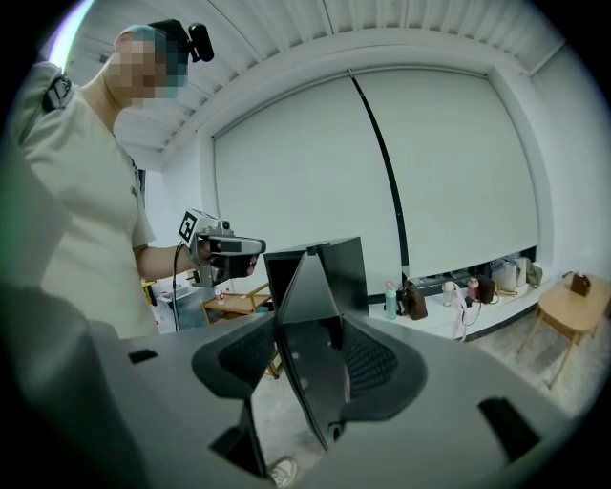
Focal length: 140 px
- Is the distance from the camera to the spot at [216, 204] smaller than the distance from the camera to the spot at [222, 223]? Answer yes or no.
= No.
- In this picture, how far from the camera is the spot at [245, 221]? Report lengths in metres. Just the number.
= 1.41
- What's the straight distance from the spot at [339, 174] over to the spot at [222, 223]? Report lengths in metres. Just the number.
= 1.05
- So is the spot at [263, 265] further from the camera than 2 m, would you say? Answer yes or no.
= No.
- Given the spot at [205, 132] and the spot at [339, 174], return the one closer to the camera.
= spot at [339, 174]
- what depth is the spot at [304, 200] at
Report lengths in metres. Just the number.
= 1.20
